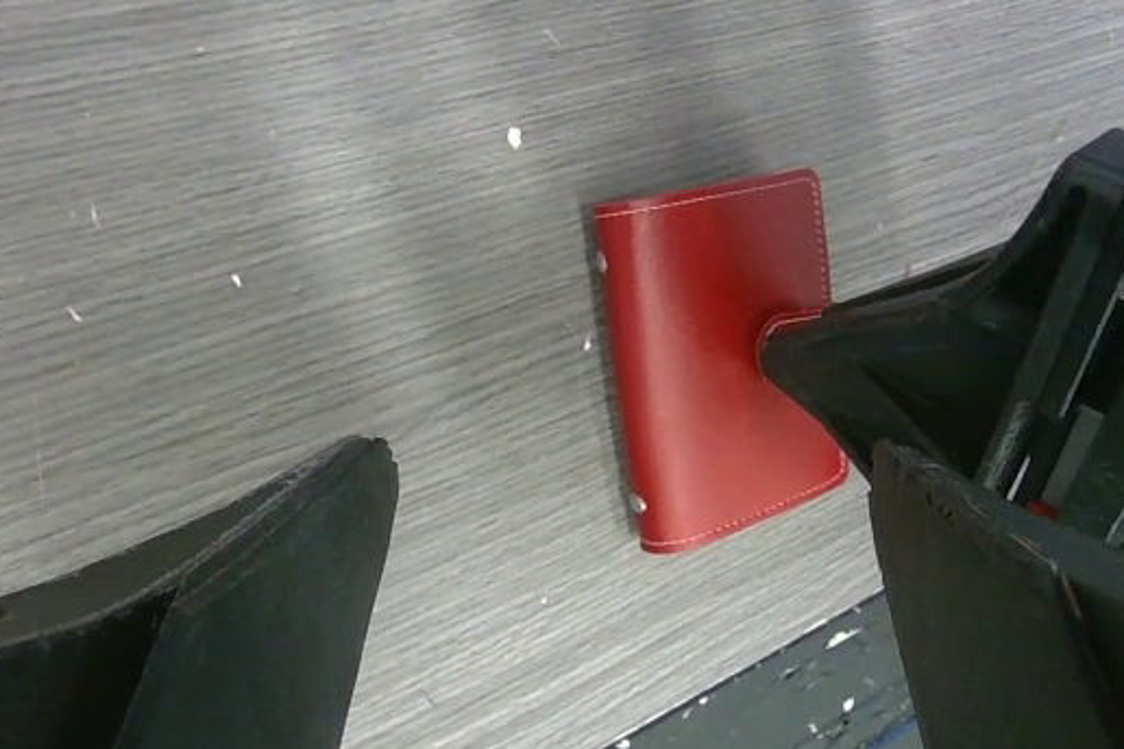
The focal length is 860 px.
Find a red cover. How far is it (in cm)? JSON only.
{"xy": [713, 266], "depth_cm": 24.7}
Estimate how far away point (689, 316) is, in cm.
24.6
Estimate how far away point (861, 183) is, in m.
0.291
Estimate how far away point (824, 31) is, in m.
0.276
